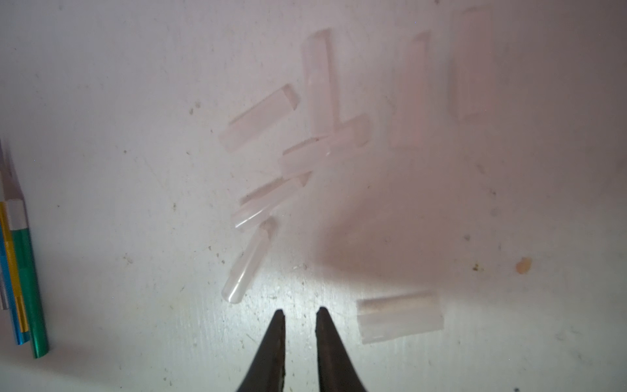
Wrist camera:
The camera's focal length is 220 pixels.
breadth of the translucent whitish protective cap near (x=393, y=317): 2.1 centimetres.
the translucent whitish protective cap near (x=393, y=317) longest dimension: 4.3 centimetres.
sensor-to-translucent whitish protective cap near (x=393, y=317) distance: 11.9 centimetres.
